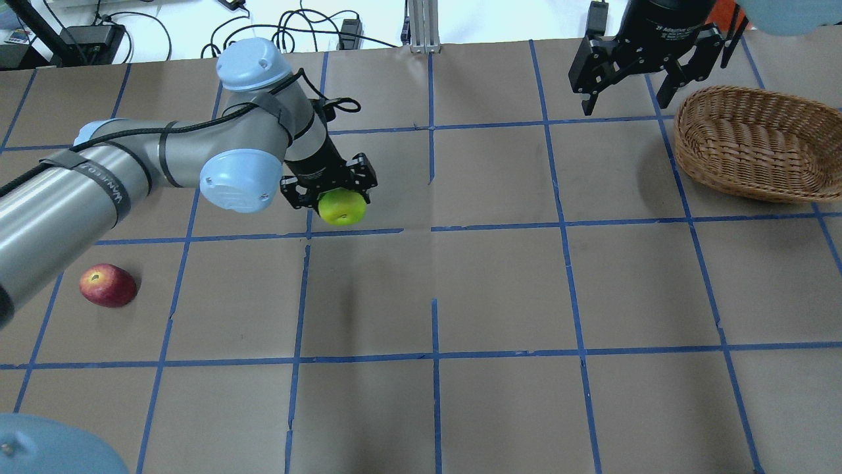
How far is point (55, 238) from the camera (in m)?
0.384
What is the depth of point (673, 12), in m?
0.411
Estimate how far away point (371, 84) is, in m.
1.042
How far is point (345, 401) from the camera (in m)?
0.764
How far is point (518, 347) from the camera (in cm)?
78.4
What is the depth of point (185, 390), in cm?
78.2
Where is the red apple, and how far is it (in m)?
(104, 284), 0.805 m
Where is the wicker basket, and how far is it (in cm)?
(766, 145), 89.9 cm
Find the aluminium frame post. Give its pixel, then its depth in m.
(423, 14), 0.967 m
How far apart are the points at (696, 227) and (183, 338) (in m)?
0.963
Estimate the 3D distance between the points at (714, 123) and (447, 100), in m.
0.544
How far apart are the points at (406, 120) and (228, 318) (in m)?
0.532
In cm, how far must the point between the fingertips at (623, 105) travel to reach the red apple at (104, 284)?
87.6
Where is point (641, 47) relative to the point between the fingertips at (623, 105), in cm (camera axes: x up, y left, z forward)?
2.4, 3.3, -11.6
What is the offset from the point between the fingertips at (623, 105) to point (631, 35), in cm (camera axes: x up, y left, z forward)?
3.6, 4.4, -11.7
